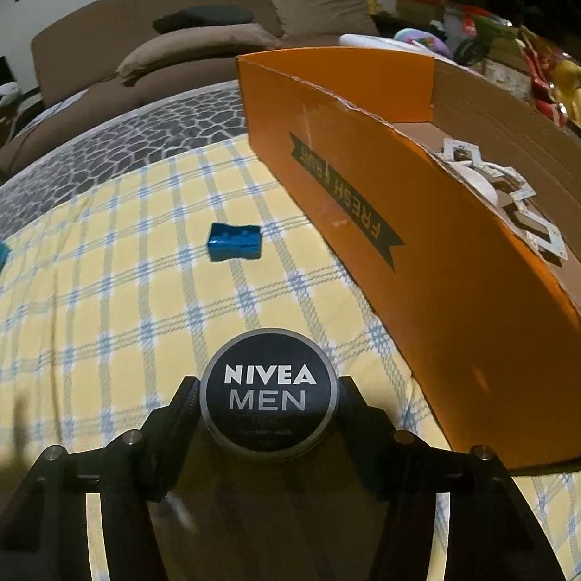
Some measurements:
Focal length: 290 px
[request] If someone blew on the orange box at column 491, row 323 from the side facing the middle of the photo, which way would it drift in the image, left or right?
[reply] right
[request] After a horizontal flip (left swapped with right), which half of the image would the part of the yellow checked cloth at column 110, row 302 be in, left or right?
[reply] right
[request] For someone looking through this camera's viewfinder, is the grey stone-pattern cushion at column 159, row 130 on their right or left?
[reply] left
